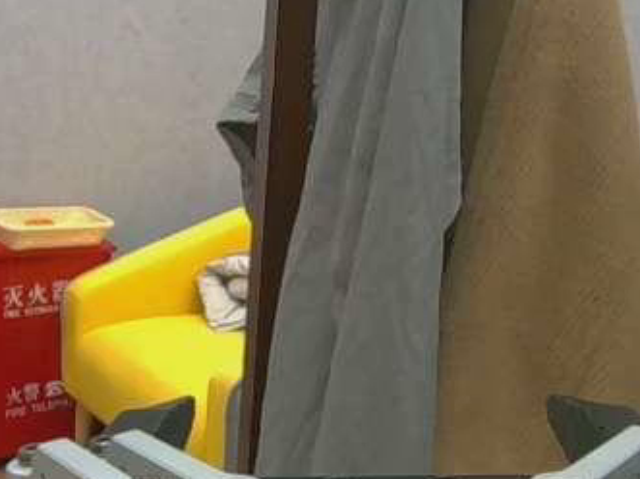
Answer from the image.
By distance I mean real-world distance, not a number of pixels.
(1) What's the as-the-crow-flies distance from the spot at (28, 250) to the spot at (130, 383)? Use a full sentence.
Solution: As the crow flies, the spot at (28, 250) to the spot at (130, 383) is 0.43 meters.
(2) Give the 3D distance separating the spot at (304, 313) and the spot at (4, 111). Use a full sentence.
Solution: Measured in 3D, the distance from the spot at (304, 313) to the spot at (4, 111) is 1.63 meters.
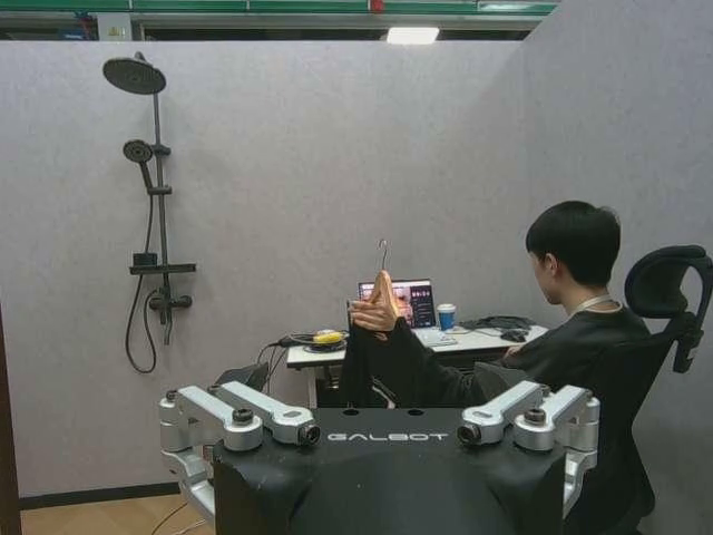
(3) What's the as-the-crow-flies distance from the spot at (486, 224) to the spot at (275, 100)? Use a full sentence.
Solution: As the crow flies, the spot at (486, 224) to the spot at (275, 100) is 1.21 meters.
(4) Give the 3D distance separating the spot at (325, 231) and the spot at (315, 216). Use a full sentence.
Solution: Measured in 3D, the distance from the spot at (325, 231) to the spot at (315, 216) is 0.09 meters.
